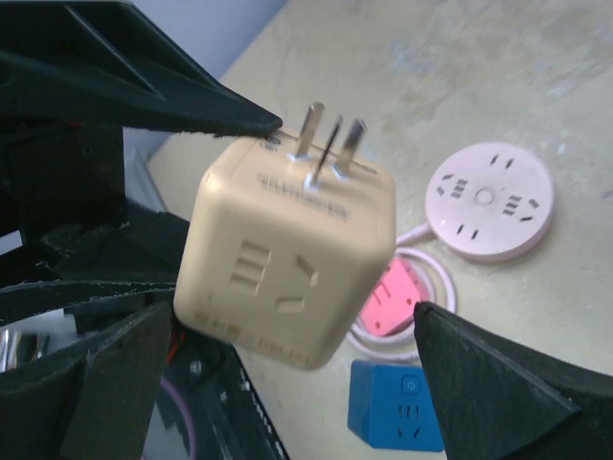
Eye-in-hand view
From what you can see on screen, is the white adapter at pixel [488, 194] up or down from the blue cube socket?
Answer: Up
To put the blue cube socket where the white adapter is, should it go right or left in the photo?
Answer: Right
Thinking about the plug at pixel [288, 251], would the white adapter need to go farther away from the camera or closer to the camera to end up in the same spot?
Answer: Closer
Which direction, right or left, gets the plug over to the blue cube socket?
Answer: Right
Camera-relative depth: does the plug move closer or farther to get to the blue cube socket?
Answer: Farther
Where is the blue cube socket vertically in the frame compared to the plug, up or down?
Answer: Down
